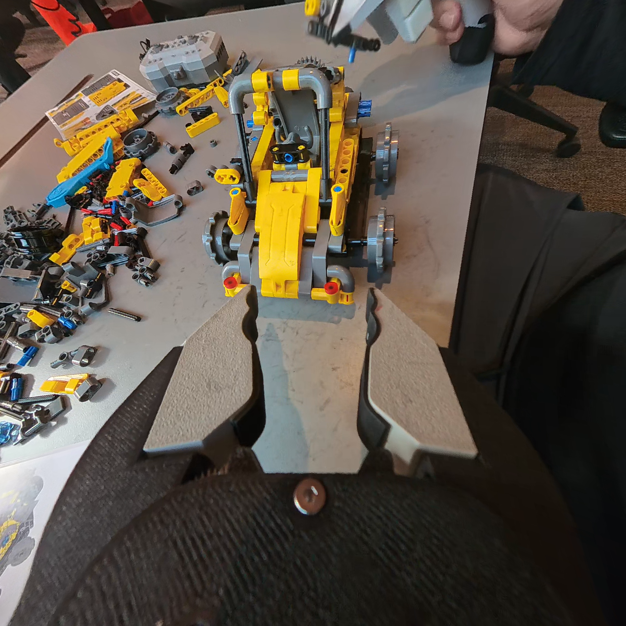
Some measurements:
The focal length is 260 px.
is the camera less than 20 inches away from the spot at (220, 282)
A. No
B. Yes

B. Yes

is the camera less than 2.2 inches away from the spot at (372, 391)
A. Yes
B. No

B. No

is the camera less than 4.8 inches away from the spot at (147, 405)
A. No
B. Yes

B. Yes

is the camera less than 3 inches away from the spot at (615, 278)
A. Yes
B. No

B. No

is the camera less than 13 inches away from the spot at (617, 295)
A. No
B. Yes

B. Yes

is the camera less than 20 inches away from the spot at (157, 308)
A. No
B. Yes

B. Yes

